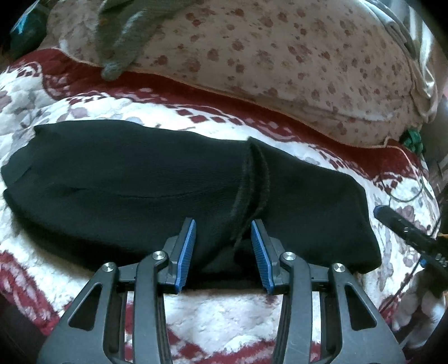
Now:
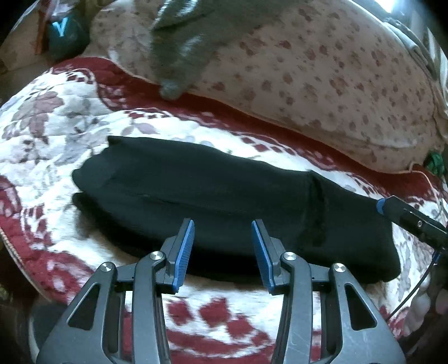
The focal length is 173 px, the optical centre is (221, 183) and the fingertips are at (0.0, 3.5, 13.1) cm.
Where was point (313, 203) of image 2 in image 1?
[249, 179]
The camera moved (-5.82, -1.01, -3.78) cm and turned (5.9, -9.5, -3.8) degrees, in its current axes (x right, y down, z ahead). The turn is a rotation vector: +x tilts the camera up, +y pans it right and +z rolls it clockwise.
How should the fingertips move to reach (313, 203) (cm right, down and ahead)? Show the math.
Match in image 1: (249, 179)
Lens distortion: too large to triangulate
Depth ≈ 18.4 cm
Right of the camera ≈ 10.9 cm
Down from the camera ≈ 2.4 cm
Offset = (right, down, depth) - fingertips = (10.9, 2.4, 18.4) - (0.0, 3.5, 13.1) = (10.9, -1.1, 5.3) cm
Between the fingers? no
